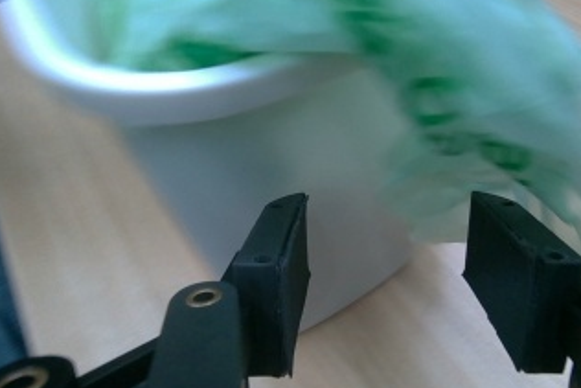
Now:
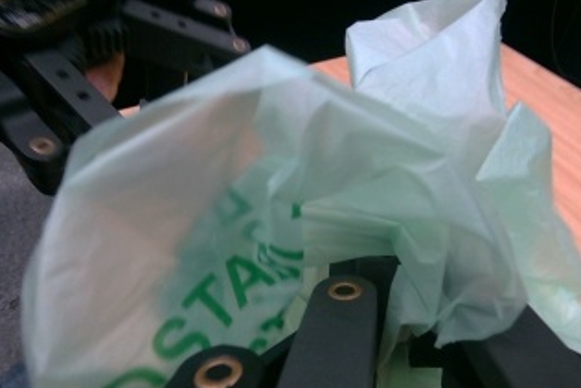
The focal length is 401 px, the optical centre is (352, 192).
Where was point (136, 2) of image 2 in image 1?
out of view
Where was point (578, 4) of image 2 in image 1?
out of view
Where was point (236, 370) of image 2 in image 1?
on the gripper
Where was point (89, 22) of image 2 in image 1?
out of view
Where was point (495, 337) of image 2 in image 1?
on the gripper
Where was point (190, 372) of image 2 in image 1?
on the gripper
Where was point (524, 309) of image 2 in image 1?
on the gripper
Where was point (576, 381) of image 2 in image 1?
on the gripper
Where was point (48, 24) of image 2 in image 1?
out of view
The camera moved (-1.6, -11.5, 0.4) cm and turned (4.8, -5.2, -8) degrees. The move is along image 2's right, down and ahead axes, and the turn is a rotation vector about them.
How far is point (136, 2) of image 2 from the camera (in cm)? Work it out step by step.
Match in image 1: out of view, so can't triangulate
Depth by eye ≈ 15.9 cm
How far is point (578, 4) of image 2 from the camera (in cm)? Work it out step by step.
Match in image 1: out of view, so can't triangulate
Depth by eye ≈ 134.1 cm
